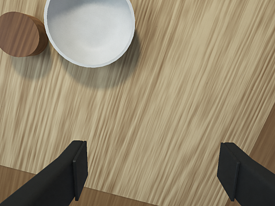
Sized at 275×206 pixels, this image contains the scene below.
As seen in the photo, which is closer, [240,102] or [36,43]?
[36,43]

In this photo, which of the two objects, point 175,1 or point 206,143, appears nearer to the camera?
point 175,1

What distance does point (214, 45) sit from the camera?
0.901 feet

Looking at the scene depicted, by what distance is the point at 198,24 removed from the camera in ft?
0.880

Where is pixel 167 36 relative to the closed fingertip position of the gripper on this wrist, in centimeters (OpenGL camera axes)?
(2.6, 11.2, -13.4)

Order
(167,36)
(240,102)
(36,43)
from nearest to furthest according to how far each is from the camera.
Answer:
(36,43) → (167,36) → (240,102)

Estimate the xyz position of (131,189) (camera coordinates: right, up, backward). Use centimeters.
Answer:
(-0.9, -12.1, -32.2)

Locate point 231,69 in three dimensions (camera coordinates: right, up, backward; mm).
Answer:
(118, 42, -282)

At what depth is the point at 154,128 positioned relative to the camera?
300 mm

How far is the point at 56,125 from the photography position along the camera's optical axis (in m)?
0.296

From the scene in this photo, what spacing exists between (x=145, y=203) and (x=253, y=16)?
0.937ft

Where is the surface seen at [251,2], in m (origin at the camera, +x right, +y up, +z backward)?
(0.134, 0.117, -0.263)

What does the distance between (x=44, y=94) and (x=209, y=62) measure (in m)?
0.207

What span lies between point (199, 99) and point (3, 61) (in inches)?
9.51

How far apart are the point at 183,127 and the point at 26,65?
208 mm

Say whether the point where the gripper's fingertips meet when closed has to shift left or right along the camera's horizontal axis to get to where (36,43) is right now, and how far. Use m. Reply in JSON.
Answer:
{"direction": "left", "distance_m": 0.115}

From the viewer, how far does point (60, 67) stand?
0.912ft

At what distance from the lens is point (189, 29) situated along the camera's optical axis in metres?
0.270

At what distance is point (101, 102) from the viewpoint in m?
0.290

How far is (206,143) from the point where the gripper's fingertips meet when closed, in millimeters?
190

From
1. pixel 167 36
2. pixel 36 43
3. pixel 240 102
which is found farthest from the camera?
pixel 240 102

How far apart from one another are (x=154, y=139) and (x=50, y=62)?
6.34 inches

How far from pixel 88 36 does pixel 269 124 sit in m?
0.260

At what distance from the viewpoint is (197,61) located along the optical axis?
0.279 metres

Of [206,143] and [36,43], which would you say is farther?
[206,143]

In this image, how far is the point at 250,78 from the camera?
28.5 cm
